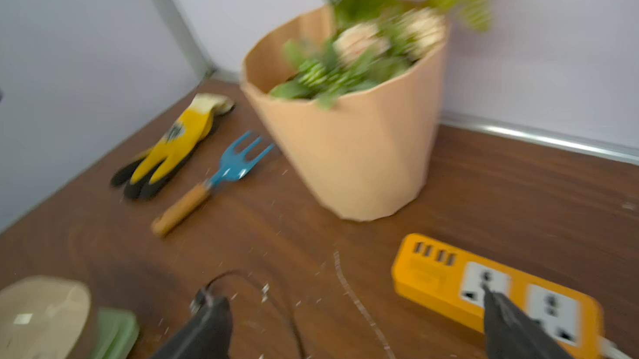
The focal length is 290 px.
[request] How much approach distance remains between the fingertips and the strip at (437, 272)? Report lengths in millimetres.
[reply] about 131 mm
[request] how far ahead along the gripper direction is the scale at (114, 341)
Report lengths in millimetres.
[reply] about 118 mm
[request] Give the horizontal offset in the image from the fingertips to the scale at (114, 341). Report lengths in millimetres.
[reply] left 238 mm
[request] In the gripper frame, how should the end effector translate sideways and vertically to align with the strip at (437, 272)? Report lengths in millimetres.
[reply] right 80 mm, down 128 mm
